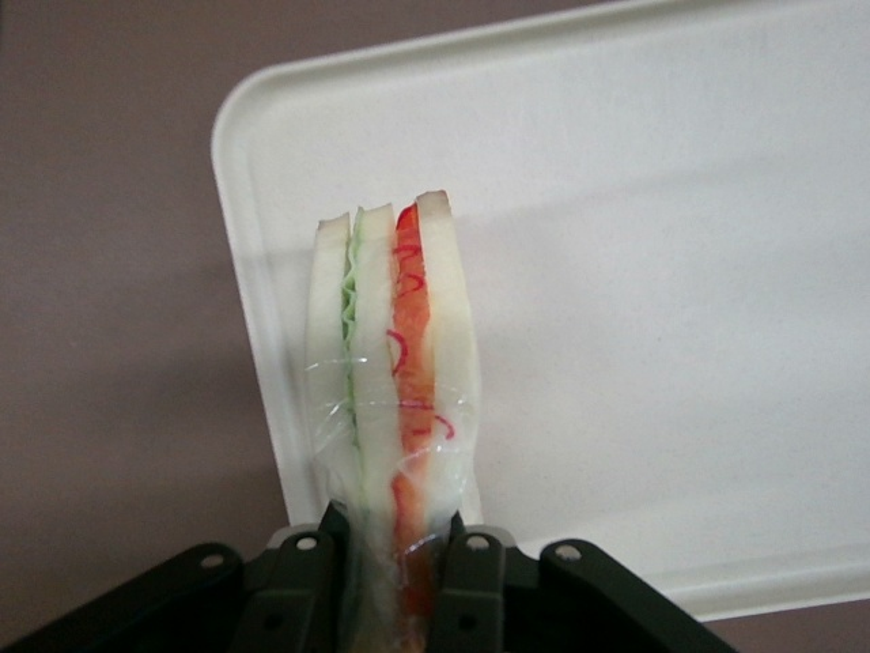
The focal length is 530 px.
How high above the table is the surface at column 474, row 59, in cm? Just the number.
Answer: 0.0
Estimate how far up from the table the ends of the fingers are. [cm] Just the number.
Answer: 7.8
